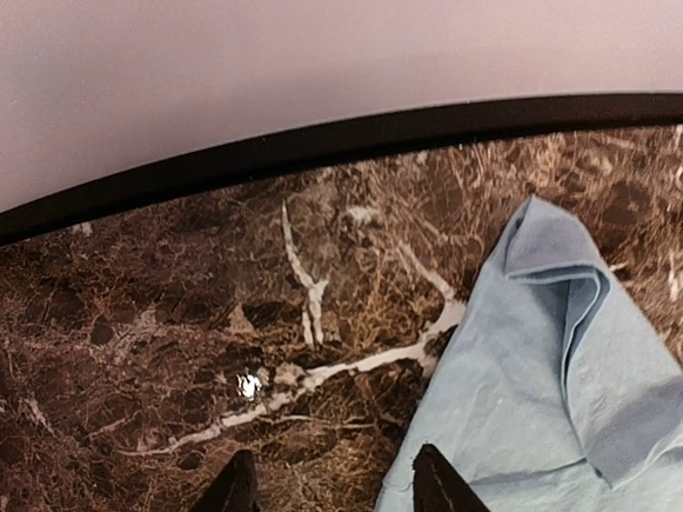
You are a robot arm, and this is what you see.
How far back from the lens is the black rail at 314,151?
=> Around 8 in
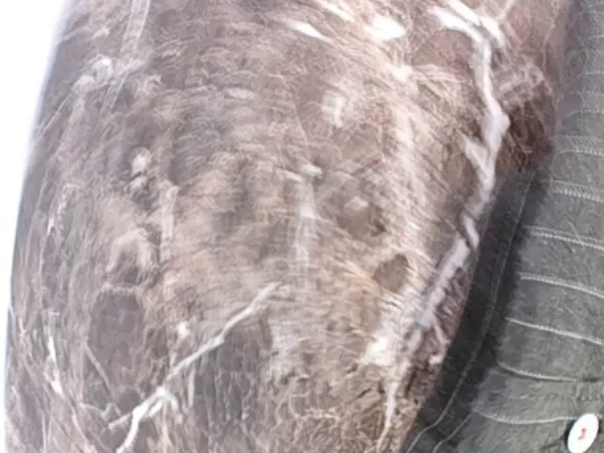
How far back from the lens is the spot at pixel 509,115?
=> Around 7 in
